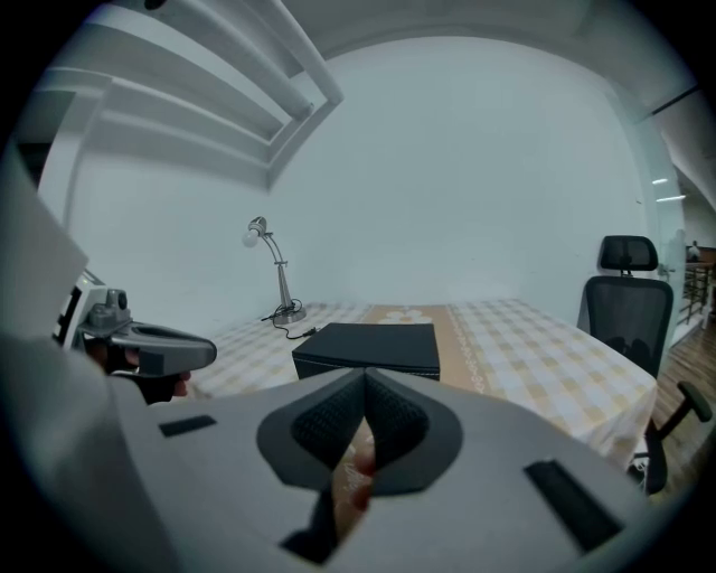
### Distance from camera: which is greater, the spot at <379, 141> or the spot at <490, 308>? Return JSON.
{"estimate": "spot at <379, 141>"}

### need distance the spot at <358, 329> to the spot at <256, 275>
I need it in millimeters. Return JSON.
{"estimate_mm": 756}

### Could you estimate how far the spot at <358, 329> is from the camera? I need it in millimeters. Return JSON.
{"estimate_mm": 294}

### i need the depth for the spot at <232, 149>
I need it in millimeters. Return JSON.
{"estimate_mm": 616}

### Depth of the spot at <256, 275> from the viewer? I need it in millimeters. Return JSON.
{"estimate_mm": 798}

